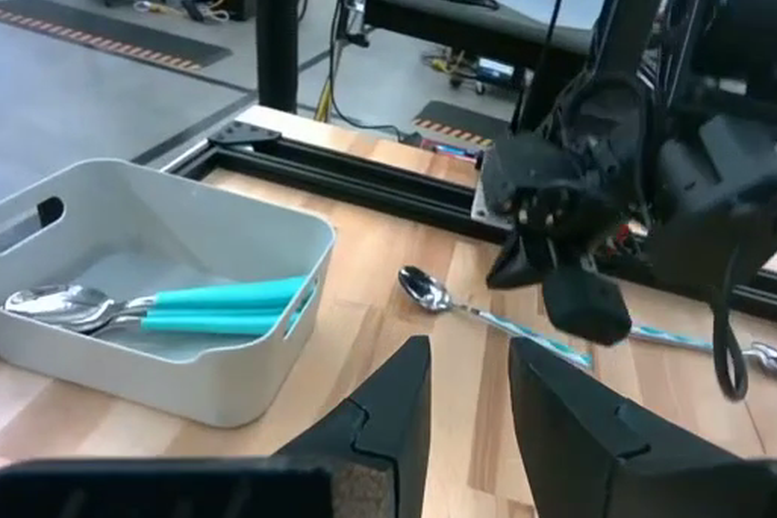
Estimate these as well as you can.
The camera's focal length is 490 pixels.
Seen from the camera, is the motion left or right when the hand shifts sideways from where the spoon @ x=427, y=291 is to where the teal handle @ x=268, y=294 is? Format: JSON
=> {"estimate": "left"}
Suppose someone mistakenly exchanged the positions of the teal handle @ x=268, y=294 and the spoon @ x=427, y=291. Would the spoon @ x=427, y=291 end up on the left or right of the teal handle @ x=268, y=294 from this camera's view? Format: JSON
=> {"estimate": "left"}
